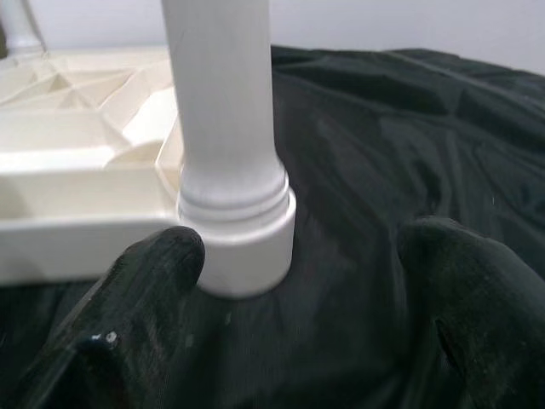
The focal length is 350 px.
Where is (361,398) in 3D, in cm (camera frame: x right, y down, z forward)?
(3.4, 7.5, 12.8)

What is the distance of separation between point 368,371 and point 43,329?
5.21 inches

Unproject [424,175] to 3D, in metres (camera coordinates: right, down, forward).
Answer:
(0.105, -0.015, 0.236)

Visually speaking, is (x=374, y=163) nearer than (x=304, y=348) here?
No

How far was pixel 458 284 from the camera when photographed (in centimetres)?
7.3

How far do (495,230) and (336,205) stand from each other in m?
0.087

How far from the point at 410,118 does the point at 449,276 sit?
0.292m

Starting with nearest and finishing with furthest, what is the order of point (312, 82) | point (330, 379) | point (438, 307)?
1. point (438, 307)
2. point (330, 379)
3. point (312, 82)

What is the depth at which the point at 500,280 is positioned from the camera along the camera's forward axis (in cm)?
6.5

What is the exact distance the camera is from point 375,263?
0.168 meters

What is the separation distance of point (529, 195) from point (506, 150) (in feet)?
0.222

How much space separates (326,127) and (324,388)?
0.238 m

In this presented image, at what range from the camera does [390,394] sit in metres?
0.130

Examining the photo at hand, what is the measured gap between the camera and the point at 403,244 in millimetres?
98

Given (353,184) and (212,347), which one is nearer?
(212,347)

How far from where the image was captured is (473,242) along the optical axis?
0.076 metres

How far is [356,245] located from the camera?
0.588ft

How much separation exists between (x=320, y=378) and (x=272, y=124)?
0.342 ft

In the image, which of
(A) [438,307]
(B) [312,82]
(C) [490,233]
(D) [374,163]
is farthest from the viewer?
(B) [312,82]

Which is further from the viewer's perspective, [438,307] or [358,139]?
[358,139]

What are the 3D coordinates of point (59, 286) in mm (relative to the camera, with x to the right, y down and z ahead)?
(-99, 41, 158)

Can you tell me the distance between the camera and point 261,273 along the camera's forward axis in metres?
0.157

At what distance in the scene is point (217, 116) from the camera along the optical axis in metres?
0.132
